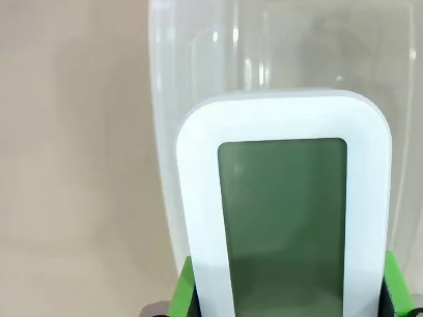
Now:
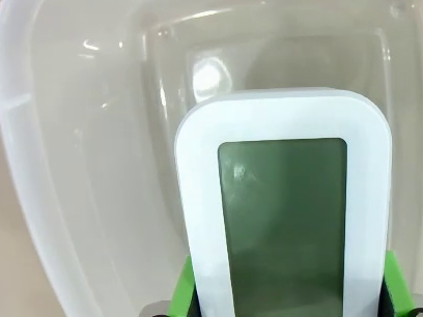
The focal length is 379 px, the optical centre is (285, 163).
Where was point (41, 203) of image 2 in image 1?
[165, 79]
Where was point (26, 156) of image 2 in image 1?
[162, 44]
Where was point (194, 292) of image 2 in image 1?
on the gripper
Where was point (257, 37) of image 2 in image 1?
out of view
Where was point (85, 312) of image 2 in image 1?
[174, 172]
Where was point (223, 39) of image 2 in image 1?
out of view
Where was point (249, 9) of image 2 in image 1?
out of view
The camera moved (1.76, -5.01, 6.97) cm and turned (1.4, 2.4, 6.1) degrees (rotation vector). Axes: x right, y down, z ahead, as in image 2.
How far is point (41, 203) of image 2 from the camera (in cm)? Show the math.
Same point in image 1: (165, 79)
Lens distortion: too large to triangulate
Depth by eye ≈ 12.8 cm
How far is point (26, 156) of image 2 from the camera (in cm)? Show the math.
Same point in image 1: (162, 44)
Lens distortion: too large to triangulate
Depth by eye ≈ 12.1 cm
